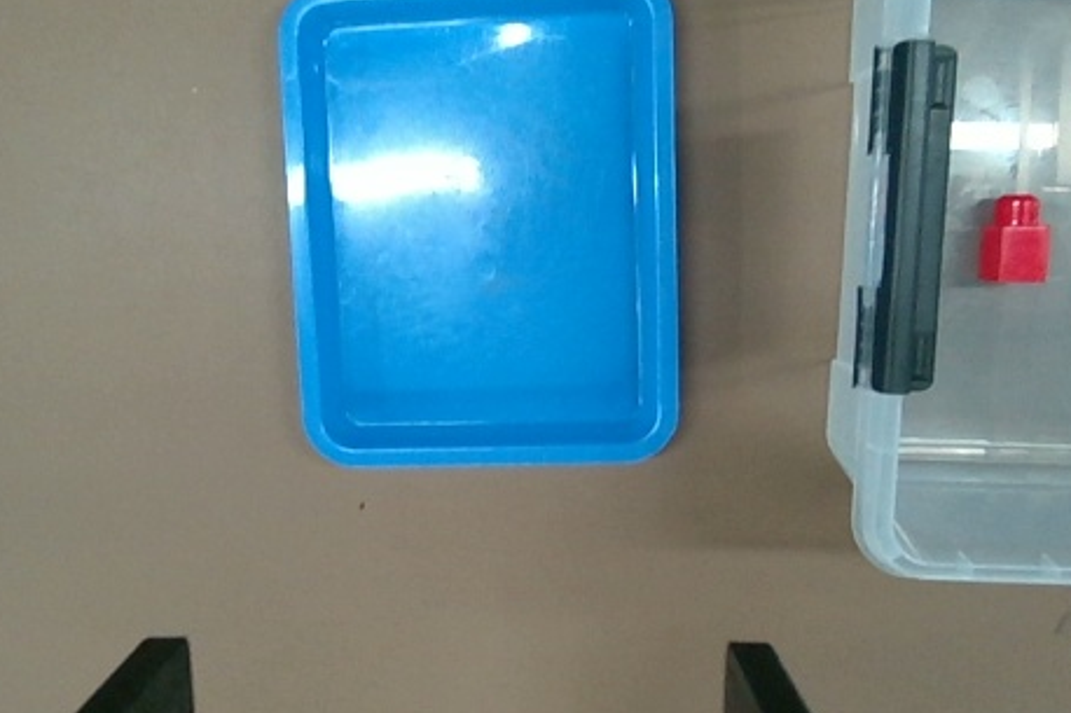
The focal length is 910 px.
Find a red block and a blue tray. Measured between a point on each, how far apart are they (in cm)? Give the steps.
Red block: at (1013, 244), depth: about 58.1 cm
Blue tray: at (478, 120), depth: about 62.9 cm
Offset across the image: about 35.9 cm
Depth offset = 62.9 - 58.1 = 4.8 cm
Total distance = sqrt(offset across the image^2 + depth offset^2) = sqrt(35.9^2 + 4.8^2) = 36.2 cm
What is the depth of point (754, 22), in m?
0.61
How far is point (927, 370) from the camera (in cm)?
46.7
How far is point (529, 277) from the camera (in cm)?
64.2
